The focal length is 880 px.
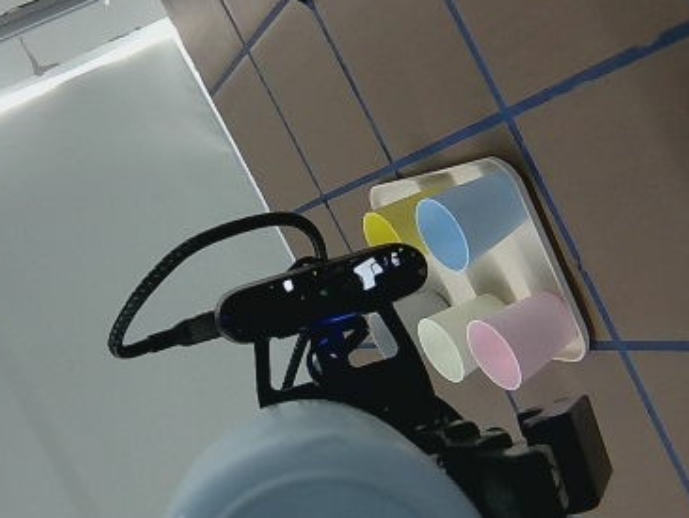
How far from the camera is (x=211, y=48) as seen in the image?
1.35 m

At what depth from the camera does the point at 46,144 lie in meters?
2.43

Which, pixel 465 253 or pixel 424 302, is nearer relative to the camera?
pixel 465 253

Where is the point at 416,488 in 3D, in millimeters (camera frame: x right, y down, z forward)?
(12, 38, 147)

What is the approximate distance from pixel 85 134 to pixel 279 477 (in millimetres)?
2467

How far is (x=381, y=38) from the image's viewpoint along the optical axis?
0.93 meters

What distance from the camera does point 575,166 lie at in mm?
770

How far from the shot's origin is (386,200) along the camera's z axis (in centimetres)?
108.8

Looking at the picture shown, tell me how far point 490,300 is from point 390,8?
0.33m

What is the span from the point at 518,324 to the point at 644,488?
9.05 inches

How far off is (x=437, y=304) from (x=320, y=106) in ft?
0.95

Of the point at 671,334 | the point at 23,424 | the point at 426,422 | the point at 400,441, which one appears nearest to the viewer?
the point at 400,441

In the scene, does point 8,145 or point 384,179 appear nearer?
point 384,179

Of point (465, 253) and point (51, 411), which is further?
point (51, 411)

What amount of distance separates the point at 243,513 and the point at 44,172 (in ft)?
8.01

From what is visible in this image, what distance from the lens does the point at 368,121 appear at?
3.405 feet

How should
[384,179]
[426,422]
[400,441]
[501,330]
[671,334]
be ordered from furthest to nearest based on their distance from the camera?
[384,179] → [501,330] → [671,334] → [426,422] → [400,441]

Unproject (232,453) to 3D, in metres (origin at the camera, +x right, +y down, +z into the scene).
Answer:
(-0.020, 0.034, 0.153)

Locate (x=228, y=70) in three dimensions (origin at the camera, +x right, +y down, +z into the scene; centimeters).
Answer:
(-17.6, -28.6, 133.0)

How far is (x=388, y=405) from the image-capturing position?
323 millimetres

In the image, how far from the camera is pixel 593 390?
2.976ft

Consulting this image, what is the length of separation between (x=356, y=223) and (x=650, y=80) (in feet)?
1.91

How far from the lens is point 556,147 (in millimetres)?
778
